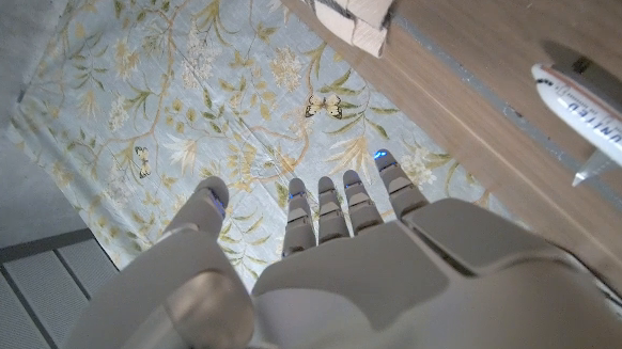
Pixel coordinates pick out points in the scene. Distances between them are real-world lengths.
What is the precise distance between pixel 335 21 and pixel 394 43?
74 millimetres

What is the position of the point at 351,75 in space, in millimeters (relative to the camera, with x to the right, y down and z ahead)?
(84, -192, 514)

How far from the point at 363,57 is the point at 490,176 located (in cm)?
27.3

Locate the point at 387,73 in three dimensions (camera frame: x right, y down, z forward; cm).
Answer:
(11.8, -14.4, 37.9)

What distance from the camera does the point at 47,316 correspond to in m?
1.041

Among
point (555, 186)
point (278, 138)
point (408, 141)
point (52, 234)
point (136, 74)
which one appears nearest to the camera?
point (555, 186)

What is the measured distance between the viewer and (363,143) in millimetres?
509

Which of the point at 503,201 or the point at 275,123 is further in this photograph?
the point at 275,123

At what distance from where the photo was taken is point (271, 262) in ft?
1.853

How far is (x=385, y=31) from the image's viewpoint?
0.258 meters

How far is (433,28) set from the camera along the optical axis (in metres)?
0.211

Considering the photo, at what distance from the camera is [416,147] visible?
48.7 centimetres

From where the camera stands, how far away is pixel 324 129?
0.528 meters

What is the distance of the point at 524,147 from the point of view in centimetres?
24.6

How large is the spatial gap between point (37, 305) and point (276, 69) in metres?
1.501

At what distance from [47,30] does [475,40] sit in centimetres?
114.8

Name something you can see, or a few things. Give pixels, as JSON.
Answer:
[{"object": "toy plane", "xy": [593, 110]}]

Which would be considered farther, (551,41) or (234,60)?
(234,60)
